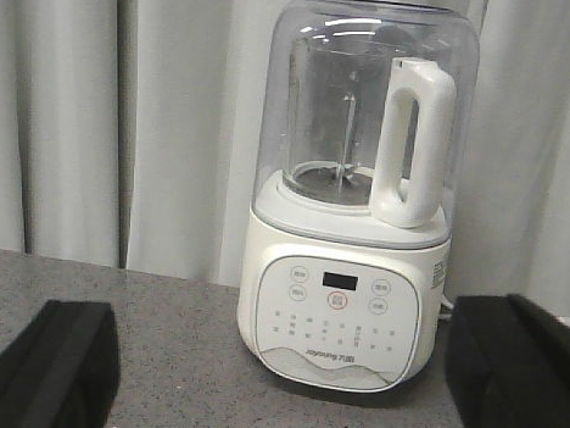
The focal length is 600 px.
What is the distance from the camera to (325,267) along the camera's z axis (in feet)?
1.76

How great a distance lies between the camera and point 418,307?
1.772 ft

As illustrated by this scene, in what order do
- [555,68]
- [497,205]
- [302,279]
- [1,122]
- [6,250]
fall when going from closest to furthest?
[302,279] < [555,68] < [497,205] < [1,122] < [6,250]

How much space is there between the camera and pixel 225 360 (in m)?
0.64

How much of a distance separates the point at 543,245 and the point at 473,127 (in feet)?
0.55

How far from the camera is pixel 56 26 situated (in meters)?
0.72

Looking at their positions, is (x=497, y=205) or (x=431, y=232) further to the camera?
(x=497, y=205)

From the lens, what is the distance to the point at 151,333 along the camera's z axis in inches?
26.42

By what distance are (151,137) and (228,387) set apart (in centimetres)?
30.4

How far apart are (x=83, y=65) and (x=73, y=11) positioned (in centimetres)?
6.1

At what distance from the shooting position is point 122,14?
700 millimetres

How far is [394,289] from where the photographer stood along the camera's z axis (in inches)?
21.05

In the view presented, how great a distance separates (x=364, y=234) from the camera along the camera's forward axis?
54.1 centimetres

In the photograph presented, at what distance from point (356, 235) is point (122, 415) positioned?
0.26 m

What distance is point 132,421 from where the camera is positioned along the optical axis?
1.793ft

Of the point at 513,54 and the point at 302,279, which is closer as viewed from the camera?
the point at 302,279

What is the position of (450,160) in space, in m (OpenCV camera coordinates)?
(0.150, -0.049, 0.550)

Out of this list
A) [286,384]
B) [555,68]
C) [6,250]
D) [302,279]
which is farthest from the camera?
[6,250]

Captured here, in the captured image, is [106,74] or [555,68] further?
[106,74]

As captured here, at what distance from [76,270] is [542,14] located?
62.6cm

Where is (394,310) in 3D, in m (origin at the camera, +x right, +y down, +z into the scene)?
(0.096, 0.085, 0.542)

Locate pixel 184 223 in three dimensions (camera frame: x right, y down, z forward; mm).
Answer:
(-126, 12, 763)

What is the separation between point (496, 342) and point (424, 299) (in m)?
0.46
